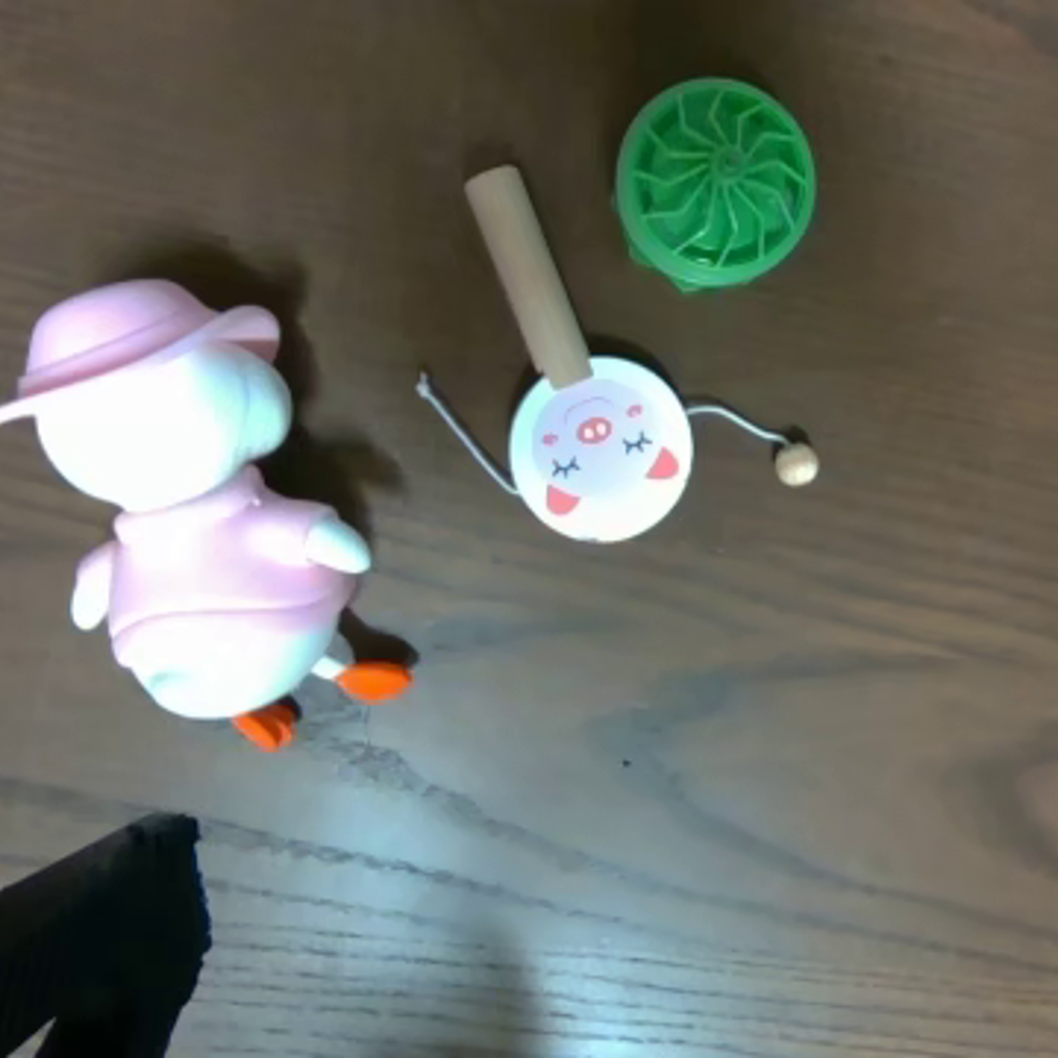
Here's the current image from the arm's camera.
How wide does the green round toy measure? A rough figure will do. Tell me briefly.

The green round toy measures 5 cm across.

Where along the depth axis is the small pig-face rattle drum, counting from the camera? A rough figure will do. Answer in a sentence.

Measured from the camera, the small pig-face rattle drum is 26 cm away.

need distance the green round toy seen at [718, 183] to the small pig-face rattle drum seen at [595, 442]
A rough figure will do. Answer in a sentence.

In the real scene, the green round toy and the small pig-face rattle drum are separated by 7 cm, point to point.

